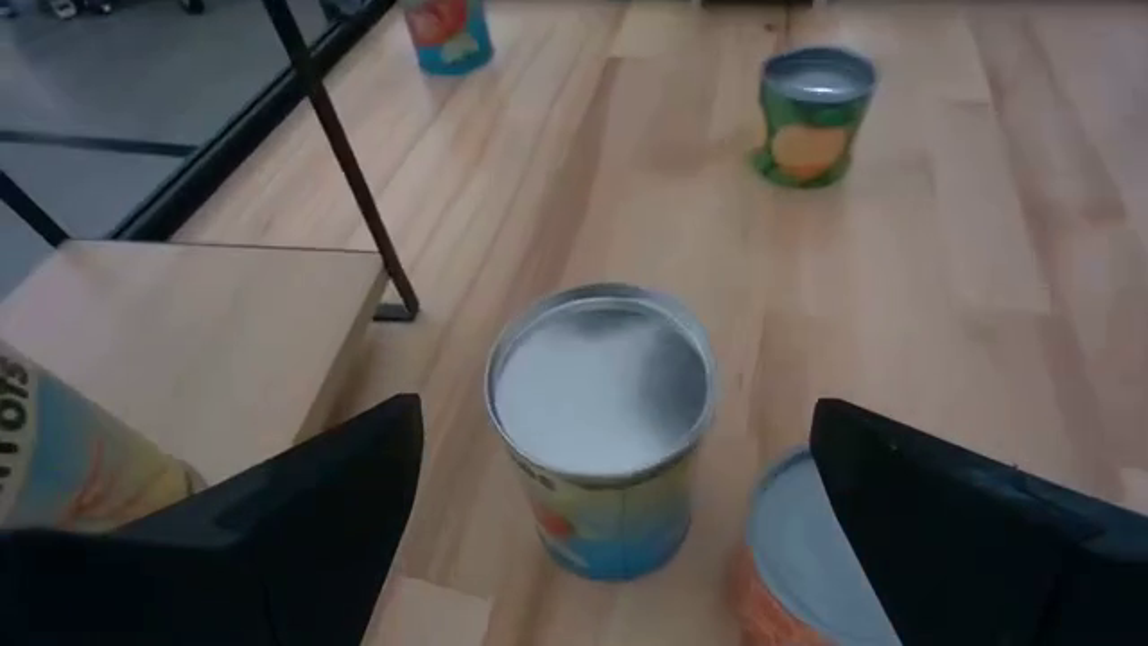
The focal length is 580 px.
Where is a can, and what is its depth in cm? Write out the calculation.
Location: (601, 431)
Edges: (497, 432), (705, 432)
Apparent span = 705 - 497 = 208 px
Physical span ≈ 5.8 cm
Depth = focal length × physical span / apparent span = 580 × 5.8 / 208 = 16.2 cm
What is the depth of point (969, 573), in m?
0.071
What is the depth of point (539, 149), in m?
0.410
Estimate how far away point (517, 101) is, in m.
0.455
